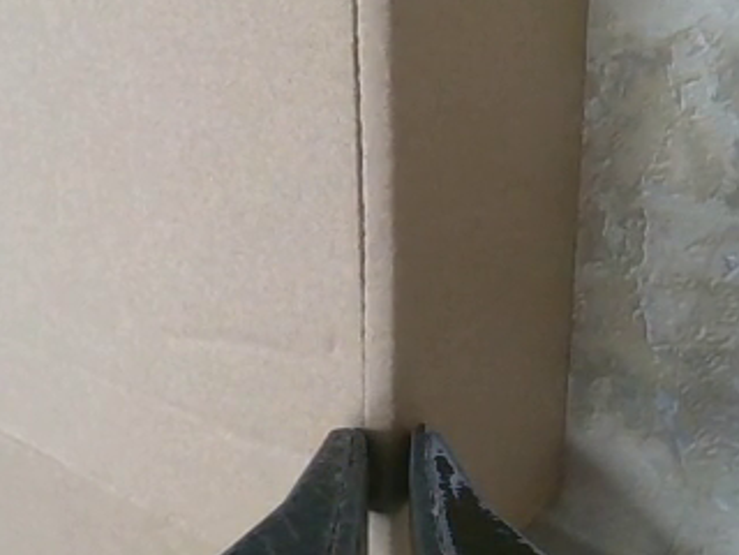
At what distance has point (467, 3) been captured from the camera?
13.4 centimetres

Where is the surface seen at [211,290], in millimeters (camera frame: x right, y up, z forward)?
(-28, -2, 162)

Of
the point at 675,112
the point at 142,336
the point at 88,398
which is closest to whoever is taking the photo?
the point at 675,112

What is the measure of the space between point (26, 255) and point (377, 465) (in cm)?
10.2

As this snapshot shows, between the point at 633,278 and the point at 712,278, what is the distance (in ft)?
0.057

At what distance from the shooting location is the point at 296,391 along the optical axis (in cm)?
15.4

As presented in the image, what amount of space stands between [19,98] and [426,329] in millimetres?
101

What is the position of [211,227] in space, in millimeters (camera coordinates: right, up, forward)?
(-27, 8, 157)

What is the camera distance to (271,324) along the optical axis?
15.3cm

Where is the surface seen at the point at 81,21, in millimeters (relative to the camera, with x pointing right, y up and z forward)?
(-51, 45, 166)

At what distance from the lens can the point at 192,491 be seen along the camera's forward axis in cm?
18.5

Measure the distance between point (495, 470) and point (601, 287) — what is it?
42 mm

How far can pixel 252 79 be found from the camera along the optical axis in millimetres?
141

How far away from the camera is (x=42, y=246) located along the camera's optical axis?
0.196 m

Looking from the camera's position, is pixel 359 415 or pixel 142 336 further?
pixel 142 336

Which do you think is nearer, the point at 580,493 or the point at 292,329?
the point at 292,329

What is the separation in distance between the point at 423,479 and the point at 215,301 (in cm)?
6.2

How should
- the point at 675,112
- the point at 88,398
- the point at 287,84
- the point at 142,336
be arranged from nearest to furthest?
the point at 287,84 → the point at 675,112 → the point at 142,336 → the point at 88,398

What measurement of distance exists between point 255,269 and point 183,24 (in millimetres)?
40

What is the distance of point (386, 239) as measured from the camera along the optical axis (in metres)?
0.131

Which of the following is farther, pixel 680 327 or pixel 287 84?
pixel 680 327

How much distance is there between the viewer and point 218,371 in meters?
0.167

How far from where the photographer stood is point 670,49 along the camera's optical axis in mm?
155
